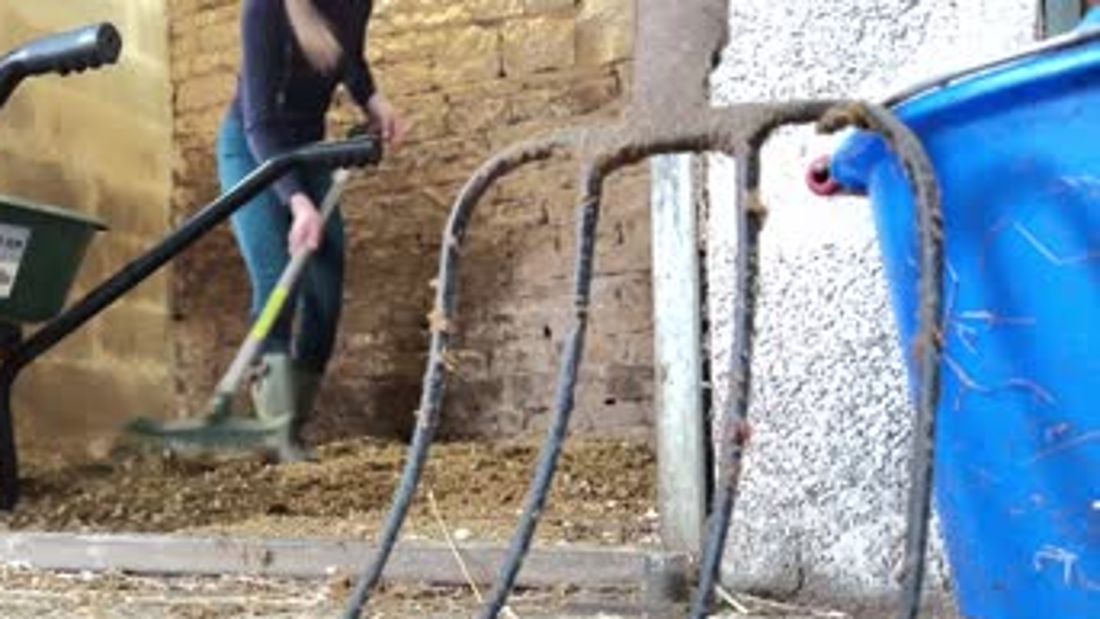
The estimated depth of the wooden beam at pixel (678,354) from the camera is 9.2 feet.
